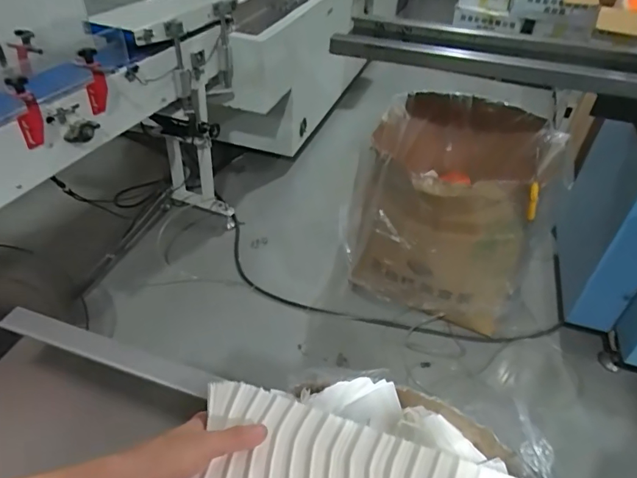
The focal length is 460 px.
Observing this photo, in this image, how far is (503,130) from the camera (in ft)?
5.808

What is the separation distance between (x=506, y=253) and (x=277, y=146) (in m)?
1.560

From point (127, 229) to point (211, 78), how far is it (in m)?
0.777

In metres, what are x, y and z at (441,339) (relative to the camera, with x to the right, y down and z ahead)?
(0.460, 0.379, 1.727)

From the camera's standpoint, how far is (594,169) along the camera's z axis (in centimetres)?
179.7

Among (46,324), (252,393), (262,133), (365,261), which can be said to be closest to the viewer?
(252,393)

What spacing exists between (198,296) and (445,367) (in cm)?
99.5

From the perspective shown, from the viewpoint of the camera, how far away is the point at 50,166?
4.003 feet

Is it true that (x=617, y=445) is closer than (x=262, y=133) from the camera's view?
Yes

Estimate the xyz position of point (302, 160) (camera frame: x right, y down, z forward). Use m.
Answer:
(-0.099, -0.495, 2.887)

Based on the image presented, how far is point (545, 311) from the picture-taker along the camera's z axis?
2.069 m

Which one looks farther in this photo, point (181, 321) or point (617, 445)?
point (181, 321)

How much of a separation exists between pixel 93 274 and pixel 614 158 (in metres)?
1.892

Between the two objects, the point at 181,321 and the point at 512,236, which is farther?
the point at 181,321

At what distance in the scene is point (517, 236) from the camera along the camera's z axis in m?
1.488

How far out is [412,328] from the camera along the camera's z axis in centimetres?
172.3

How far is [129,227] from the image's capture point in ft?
6.950

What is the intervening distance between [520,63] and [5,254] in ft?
5.264

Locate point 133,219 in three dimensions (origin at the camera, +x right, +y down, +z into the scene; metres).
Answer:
(-0.859, -0.092, 2.133)

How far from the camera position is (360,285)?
5.520 feet

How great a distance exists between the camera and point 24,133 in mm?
1109

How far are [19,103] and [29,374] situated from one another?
0.769 metres

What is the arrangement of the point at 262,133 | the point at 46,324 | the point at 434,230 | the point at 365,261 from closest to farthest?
the point at 46,324
the point at 434,230
the point at 365,261
the point at 262,133
